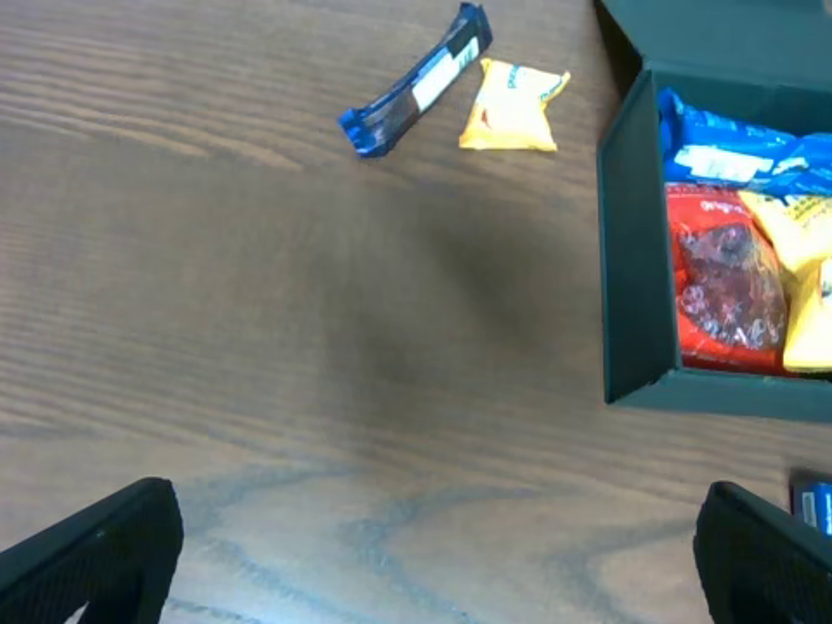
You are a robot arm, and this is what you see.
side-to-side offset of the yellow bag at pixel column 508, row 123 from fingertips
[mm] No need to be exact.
48 mm to the right.

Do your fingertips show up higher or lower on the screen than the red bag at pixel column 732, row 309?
The fingertips are lower in the 2D image.

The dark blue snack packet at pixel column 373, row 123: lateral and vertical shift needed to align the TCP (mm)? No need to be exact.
Translate 38 mm to the left and 23 mm up.

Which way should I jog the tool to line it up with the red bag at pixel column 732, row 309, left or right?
For the red bag at pixel column 732, row 309, it's right.

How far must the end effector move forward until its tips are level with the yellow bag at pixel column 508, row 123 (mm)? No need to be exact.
311 mm more.

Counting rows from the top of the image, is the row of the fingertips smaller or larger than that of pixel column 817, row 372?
The row number is larger for the fingertips.

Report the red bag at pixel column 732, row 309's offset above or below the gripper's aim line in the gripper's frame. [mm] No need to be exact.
The up/down move of the end effector in its own frame that lines it up with the red bag at pixel column 732, row 309 is 64 mm down.

